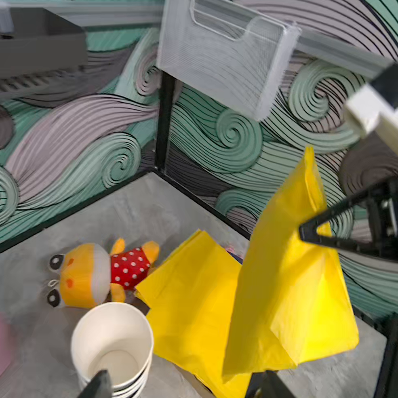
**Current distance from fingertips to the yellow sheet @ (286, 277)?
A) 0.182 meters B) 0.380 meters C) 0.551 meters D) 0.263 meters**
A) 0.182 meters

